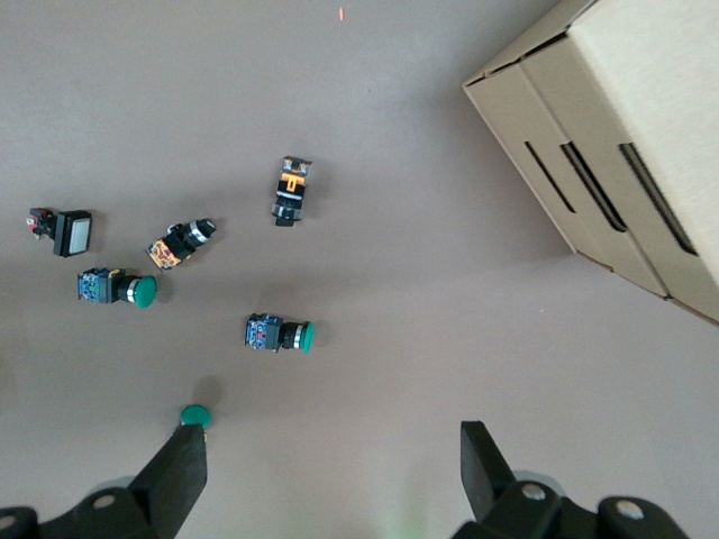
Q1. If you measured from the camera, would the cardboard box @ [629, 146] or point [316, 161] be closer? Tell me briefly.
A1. The cardboard box @ [629, 146].

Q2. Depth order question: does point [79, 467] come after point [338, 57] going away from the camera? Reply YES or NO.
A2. YES

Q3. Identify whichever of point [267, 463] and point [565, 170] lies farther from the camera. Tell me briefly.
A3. Probably point [267, 463].

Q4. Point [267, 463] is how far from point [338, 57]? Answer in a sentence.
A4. That's roughly 20.9 inches.

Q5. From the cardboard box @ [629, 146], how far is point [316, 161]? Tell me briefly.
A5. Just about 12.6 inches.

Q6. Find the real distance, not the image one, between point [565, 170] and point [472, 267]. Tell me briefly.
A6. ~7.3 inches

